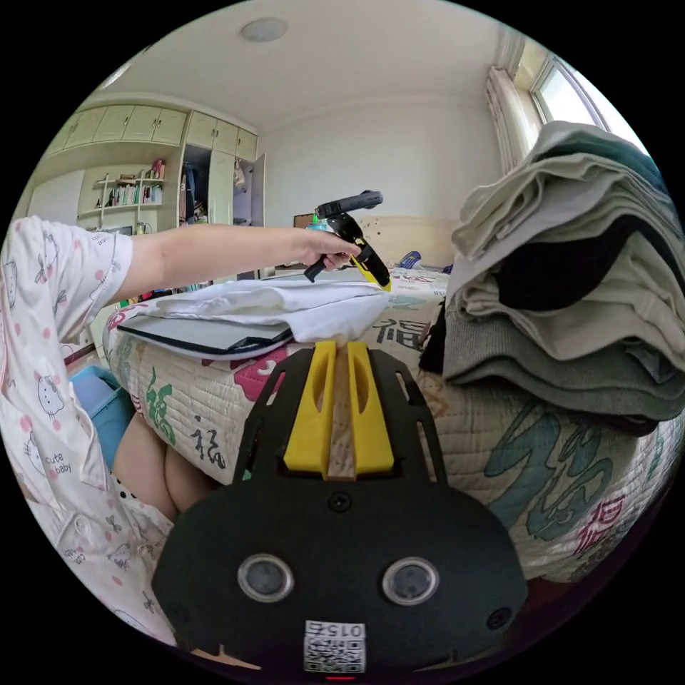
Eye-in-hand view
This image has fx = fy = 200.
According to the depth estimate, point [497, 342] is 120 mm from the camera.
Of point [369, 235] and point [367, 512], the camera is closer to point [367, 512].
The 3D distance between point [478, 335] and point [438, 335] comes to 51 mm.
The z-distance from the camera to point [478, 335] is 138 mm.
